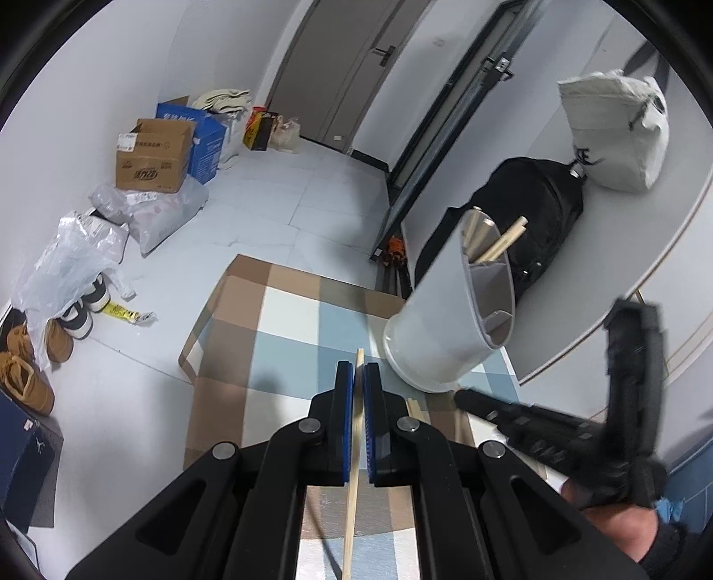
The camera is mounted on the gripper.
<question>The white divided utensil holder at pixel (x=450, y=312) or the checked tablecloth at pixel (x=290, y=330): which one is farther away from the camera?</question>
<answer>the checked tablecloth</answer>
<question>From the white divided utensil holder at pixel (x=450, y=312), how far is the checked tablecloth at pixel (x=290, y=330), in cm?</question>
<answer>about 15.8 cm</answer>
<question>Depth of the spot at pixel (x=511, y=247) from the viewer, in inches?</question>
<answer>about 17.3 in</answer>
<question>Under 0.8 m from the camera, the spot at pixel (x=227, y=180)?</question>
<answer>no</answer>
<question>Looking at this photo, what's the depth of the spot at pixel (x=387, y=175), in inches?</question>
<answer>about 88.2 in</answer>
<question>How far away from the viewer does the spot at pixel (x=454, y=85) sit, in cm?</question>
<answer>about 144.1 cm</answer>
